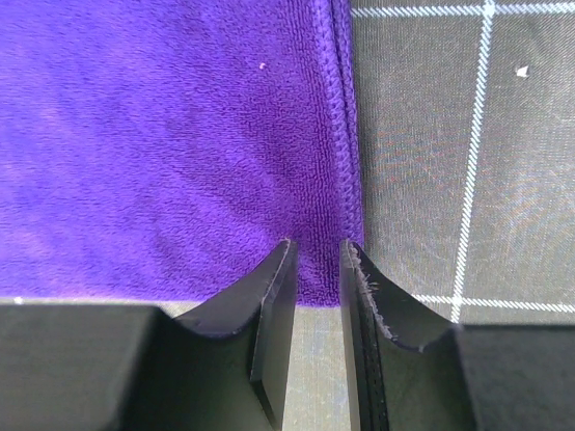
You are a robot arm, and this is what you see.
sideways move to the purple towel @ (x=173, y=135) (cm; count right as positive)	-6
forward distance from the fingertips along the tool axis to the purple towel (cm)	4
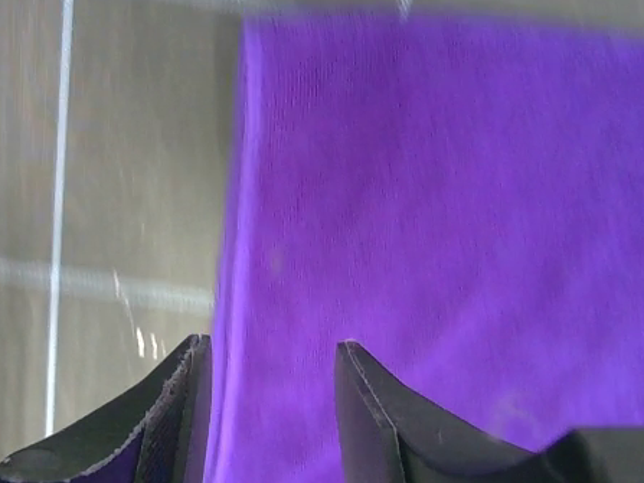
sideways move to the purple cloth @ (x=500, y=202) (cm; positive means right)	8
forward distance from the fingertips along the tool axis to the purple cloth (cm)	8
